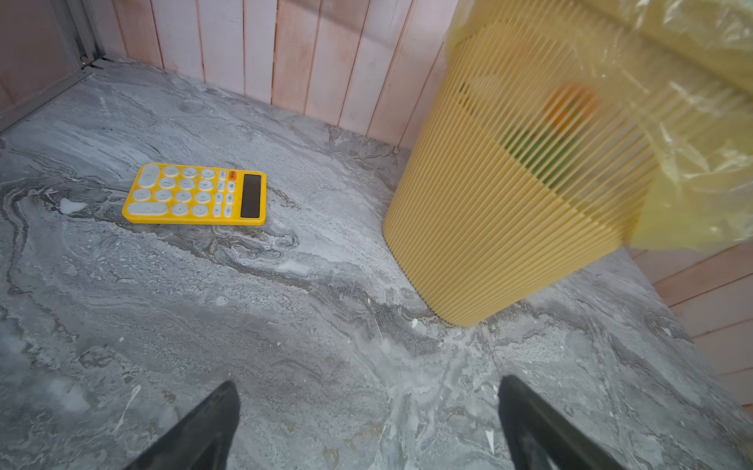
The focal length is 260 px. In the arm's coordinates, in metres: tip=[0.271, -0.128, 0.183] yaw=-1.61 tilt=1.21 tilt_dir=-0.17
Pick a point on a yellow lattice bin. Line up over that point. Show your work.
Yellow lattice bin: at (526, 180)
Spot straight below the gripper: (301, 445)
Offset right in the image ≈ 0.117 m
Offset up in the image ≈ 0.140 m
Image right, in the arm's axes = (cos(yaw), sin(yaw)) = (cos(-1.61), sin(-1.61)) = (-0.039, -0.999)
Image up, in the arm's axes = (-sin(yaw), cos(yaw)) = (0.999, -0.039)
Move = offset right · image right + offset up · image up = 0.117 · (-0.039, -0.999) + 0.140 · (0.999, -0.039) = (0.135, -0.122) m
New position = tip + move = (0.271, -0.128) + (0.135, -0.122) = (0.406, -0.250) m
Distance to move = √(0.135² + (-0.122)²) = 0.182 m
Lined up before the move (within 0.02 m)? 0.182 ≥ 0.02, so no
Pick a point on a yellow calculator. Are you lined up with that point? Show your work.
Yellow calculator: at (176, 193)
Spot straight below the gripper: (301, 445)
Offset right in the image ≈ -0.180 m
Offset up in the image ≈ 0.212 m
Image right, in the arm's axes = (cos(yaw), sin(yaw)) = (cos(-1.61), sin(-1.61)) = (-0.039, -0.999)
Image up, in the arm's axes = (-sin(yaw), cos(yaw)) = (0.999, -0.039)
Move = offset right · image right + offset up · image up = -0.180 · (-0.039, -0.999) + 0.212 · (0.999, -0.039) = (0.219, 0.172) m
New position = tip + move = (0.271, -0.128) + (0.219, 0.172) = (0.490, 0.044) m
Distance to move = √(0.219² + 0.172²) = 0.278 m
Lined up (within 0.02 m)? 0.278 ≥ 0.02, so no
